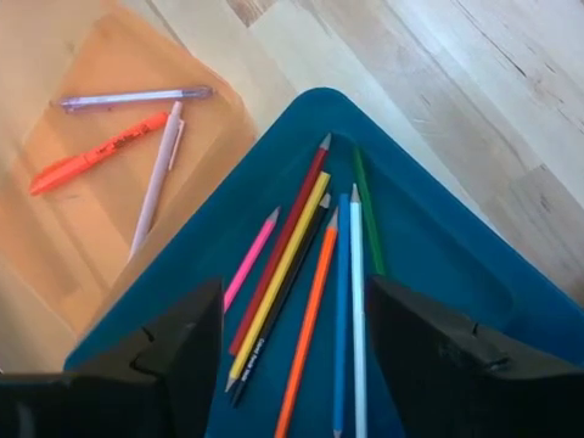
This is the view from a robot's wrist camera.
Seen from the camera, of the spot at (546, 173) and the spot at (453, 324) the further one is the spot at (546, 173).
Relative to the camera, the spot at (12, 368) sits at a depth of 27.0 cm.
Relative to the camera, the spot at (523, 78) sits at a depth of 25.2 cm.
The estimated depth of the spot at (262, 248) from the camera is 28.2 cm.
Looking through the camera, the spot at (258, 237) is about 27.9 cm away.
